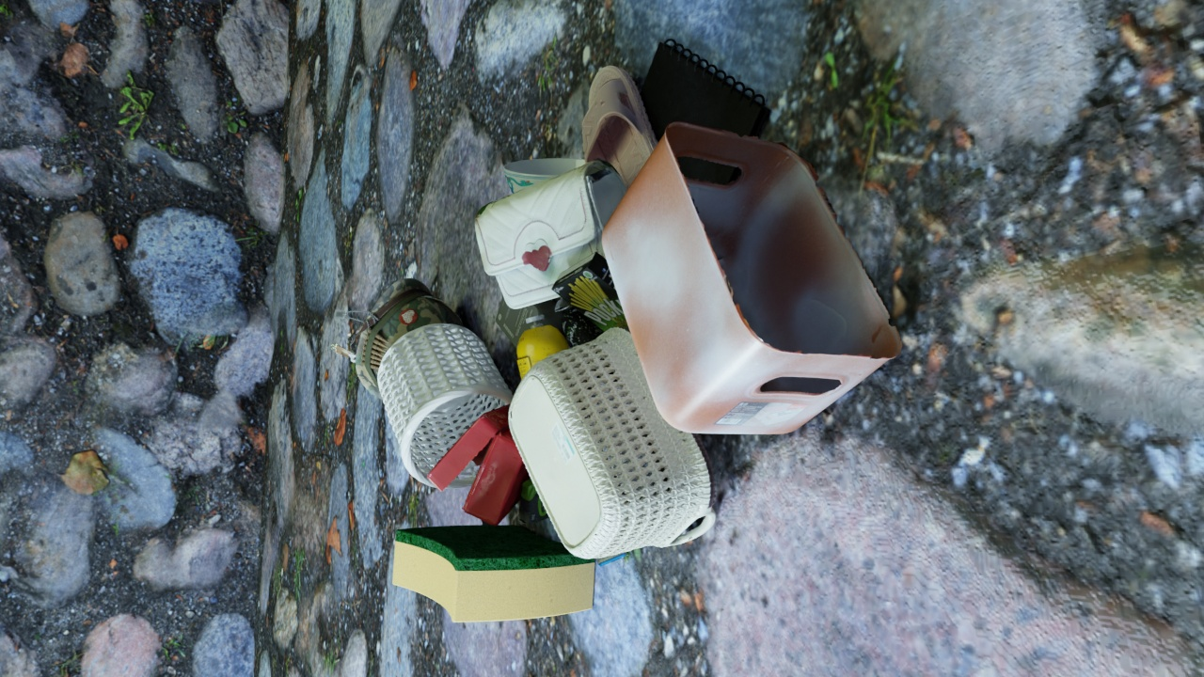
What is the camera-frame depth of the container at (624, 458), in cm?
94.9
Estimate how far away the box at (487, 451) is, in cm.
118.9
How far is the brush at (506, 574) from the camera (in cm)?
116.0
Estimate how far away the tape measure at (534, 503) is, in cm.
120.0
